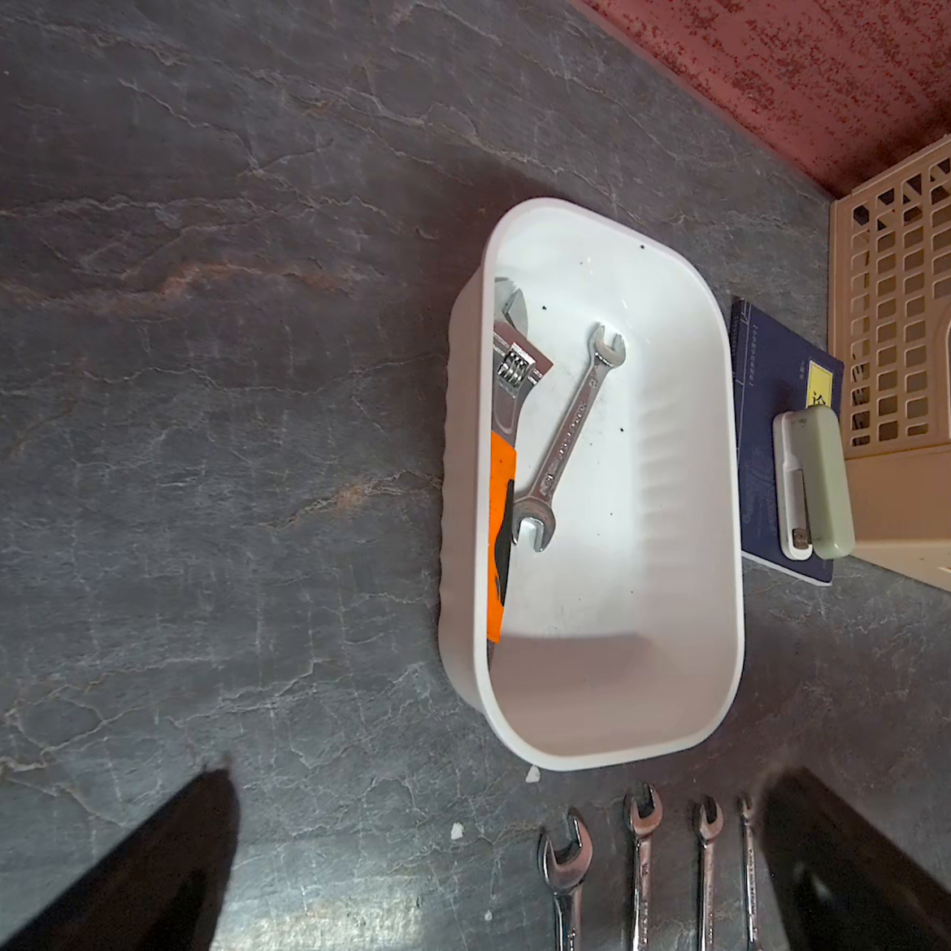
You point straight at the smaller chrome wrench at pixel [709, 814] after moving 137 mm to the right and 253 mm down.
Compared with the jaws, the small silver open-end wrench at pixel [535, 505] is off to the right.
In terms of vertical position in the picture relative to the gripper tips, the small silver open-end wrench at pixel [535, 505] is further up.
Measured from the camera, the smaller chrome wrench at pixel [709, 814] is 356 mm away.
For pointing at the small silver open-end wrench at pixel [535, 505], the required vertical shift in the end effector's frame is down.
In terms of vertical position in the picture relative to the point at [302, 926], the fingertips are further up.
